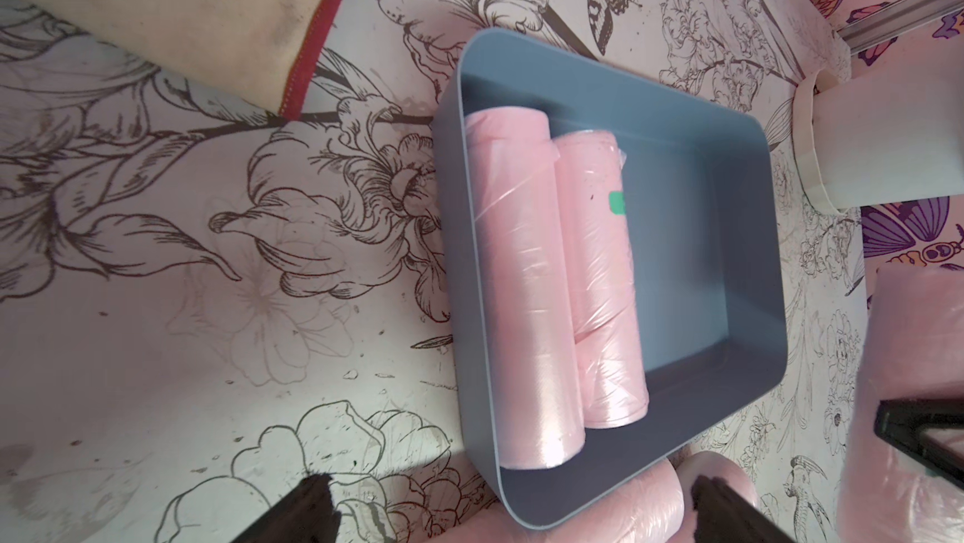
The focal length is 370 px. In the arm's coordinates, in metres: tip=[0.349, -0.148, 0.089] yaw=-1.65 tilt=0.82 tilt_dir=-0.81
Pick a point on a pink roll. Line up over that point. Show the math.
Pink roll: at (598, 259)
Where the gripper would land: (409, 432)
Gap right in the image: about 0.065 m
Gap up in the image: about 0.068 m
Image right, in the arm's axes = (cos(yaw), sin(yaw)) = (cos(-1.65), sin(-1.65)) = (-0.079, -0.997)
Image up, in the arm's axes = (-sin(yaw), cos(yaw)) = (0.997, -0.079)
Move = gap right * image right + gap up * image up = 0.065 * (-0.079, -0.997) + 0.068 * (0.997, -0.079) = (0.063, -0.070) m
Goal = tip + move = (0.349, -0.148) + (0.063, -0.070) = (0.412, -0.218) m
Length of the move = sqrt(0.063^2 + (-0.070)^2) = 0.094 m
Already lined up (within 0.02 m)? 0.094 >= 0.02, so no
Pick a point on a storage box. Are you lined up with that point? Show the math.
Storage box: at (698, 196)
Where the gripper would land: (409, 432)
Gap right in the image: about 0.227 m
Gap up in the image: about 0.138 m
Image right, in the arm's axes = (cos(yaw), sin(yaw)) = (cos(-1.65), sin(-1.65)) = (-0.079, -0.997)
Image up, in the arm's axes = (-sin(yaw), cos(yaw)) = (0.997, -0.079)
Move = gap right * image right + gap up * image up = 0.227 * (-0.079, -0.997) + 0.138 * (0.997, -0.079) = (0.120, -0.237) m
Goal = tip + move = (0.349, -0.148) + (0.120, -0.237) = (0.469, -0.385) m
Length of the move = sqrt(0.120^2 + (-0.237)^2) = 0.266 m
Lined up (within 0.02 m)? 0.266 >= 0.02, so no
